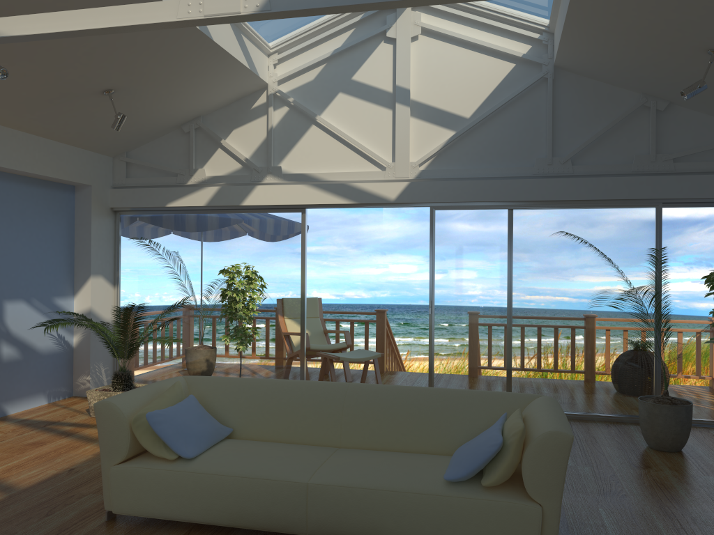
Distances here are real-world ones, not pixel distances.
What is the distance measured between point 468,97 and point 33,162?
13.4ft

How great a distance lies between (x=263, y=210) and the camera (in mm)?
6408

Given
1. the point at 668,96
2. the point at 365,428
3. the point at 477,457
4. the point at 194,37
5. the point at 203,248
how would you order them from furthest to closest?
the point at 203,248
the point at 668,96
the point at 194,37
the point at 365,428
the point at 477,457

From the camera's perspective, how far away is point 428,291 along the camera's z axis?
1257cm

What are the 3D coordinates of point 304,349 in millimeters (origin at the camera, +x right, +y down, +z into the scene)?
(-536, 834, 6297)

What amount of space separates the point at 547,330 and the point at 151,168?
175 inches

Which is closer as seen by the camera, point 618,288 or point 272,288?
point 618,288

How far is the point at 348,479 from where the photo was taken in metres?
2.97

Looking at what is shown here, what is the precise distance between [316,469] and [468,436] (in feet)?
2.88

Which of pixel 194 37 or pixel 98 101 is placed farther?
pixel 98 101

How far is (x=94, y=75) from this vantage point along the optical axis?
5.02 m

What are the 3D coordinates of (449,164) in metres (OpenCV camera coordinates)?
(0.89, -1.00, 5.96)

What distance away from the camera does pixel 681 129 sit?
216 inches

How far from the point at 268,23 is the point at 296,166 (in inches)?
54.5

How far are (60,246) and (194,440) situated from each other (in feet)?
12.5

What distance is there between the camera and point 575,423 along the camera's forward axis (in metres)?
5.50

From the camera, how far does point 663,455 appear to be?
4569 millimetres

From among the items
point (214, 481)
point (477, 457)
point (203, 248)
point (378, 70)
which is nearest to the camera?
point (477, 457)

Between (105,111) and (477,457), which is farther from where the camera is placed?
(105,111)

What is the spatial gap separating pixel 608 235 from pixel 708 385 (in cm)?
157

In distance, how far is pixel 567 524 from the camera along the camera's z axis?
10.9ft

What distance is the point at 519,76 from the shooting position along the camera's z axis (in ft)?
19.1

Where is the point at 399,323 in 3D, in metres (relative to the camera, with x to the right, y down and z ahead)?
(0.86, 1.15, 12.65)
